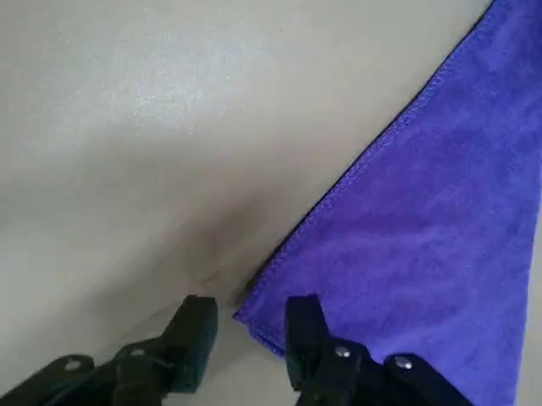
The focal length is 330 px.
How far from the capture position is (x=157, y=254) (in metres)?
0.164

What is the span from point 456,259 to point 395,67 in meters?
0.125

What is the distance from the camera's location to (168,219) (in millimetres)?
162

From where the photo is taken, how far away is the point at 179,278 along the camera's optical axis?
6.65 inches

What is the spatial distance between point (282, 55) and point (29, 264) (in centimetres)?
15.6

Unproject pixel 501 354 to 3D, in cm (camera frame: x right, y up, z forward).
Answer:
(16.6, -10.8, 23.6)

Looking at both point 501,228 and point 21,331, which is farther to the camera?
point 501,228

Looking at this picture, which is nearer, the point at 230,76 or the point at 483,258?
the point at 230,76

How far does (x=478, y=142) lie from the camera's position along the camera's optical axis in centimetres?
19.7

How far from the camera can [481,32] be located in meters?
0.185

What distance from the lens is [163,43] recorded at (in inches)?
5.79

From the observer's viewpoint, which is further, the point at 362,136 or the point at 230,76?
the point at 362,136

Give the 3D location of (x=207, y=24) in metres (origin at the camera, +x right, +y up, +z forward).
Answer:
(-0.031, 0.084, 0.150)

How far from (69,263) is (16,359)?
0.178ft

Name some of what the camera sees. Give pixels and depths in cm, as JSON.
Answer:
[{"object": "towel", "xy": [424, 237], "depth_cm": 20.0}]

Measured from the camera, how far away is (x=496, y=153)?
0.202 meters

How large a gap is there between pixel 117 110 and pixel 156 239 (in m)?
0.063

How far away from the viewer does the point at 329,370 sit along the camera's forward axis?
88 mm
